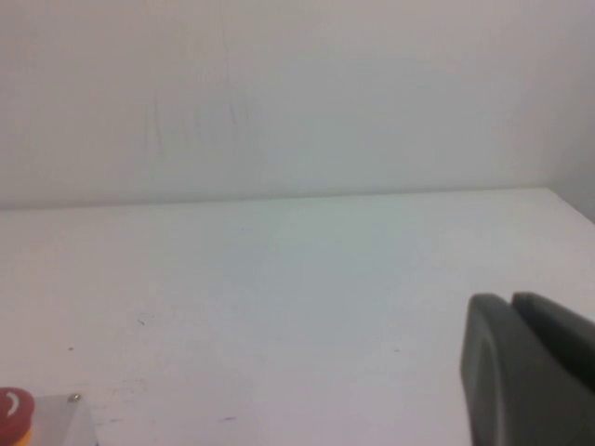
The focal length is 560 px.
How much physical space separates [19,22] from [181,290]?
360 millimetres

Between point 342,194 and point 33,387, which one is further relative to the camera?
point 342,194

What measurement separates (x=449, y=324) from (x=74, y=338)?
12.43 inches

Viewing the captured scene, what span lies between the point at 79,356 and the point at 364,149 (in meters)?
0.44

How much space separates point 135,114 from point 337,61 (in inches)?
10.02

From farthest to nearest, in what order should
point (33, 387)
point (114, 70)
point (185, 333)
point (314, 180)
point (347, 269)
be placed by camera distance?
1. point (314, 180)
2. point (114, 70)
3. point (347, 269)
4. point (185, 333)
5. point (33, 387)

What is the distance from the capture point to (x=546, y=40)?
0.68m

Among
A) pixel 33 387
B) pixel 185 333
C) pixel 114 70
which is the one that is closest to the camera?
pixel 33 387

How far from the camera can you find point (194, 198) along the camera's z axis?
2.474ft

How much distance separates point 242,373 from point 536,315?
35.1cm

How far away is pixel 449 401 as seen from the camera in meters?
0.39

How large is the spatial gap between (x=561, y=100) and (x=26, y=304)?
0.66 metres

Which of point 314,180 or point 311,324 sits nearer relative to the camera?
point 311,324

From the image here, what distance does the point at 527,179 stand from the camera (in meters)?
0.77

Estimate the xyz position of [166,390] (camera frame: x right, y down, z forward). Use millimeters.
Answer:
(-89, 117, 410)

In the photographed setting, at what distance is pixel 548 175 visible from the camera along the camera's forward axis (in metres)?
0.77

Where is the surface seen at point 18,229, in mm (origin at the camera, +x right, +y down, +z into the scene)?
(-342, 1, 713)

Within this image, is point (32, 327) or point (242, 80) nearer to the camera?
point (32, 327)

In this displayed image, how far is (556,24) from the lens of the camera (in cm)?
66.9

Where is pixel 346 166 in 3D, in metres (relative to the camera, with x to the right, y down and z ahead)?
(0.074, -0.083, 0.743)

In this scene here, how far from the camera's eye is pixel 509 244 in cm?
61.1

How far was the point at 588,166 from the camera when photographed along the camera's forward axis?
0.76 metres

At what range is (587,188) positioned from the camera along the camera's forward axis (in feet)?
2.56
